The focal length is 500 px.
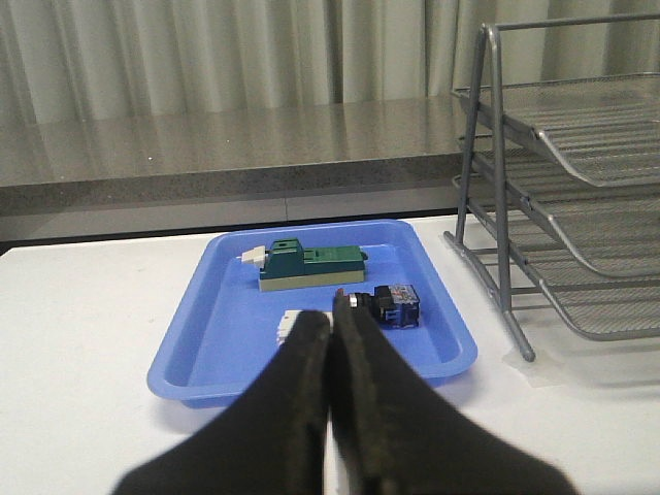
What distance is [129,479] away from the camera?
0.199ft

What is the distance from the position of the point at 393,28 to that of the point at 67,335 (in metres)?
0.93

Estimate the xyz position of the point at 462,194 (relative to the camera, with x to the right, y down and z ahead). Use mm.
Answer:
(159, -37, 612)

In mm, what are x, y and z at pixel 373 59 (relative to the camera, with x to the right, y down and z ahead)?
(101, -390, 1195)

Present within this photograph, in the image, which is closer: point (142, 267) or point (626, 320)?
point (626, 320)

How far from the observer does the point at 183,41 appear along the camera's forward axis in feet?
3.87

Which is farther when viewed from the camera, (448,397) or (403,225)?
(403,225)

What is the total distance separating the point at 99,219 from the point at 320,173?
33.6 cm

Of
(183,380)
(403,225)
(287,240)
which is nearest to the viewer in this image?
(183,380)

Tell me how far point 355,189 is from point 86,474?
504 millimetres

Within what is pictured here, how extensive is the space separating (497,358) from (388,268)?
195 millimetres

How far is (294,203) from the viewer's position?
76.2 cm

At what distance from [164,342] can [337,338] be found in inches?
14.79

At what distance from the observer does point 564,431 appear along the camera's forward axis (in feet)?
1.18

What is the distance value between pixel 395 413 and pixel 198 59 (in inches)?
47.72

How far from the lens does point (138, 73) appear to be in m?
1.20

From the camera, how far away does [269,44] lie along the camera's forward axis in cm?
114.2

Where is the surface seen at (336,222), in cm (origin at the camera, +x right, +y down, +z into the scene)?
(0.9, -0.4, 77.5)

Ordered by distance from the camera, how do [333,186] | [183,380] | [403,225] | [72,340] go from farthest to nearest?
[333,186]
[403,225]
[72,340]
[183,380]

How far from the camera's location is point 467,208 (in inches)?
26.87

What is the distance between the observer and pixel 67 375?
0.46 meters

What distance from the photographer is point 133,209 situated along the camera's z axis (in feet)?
2.47
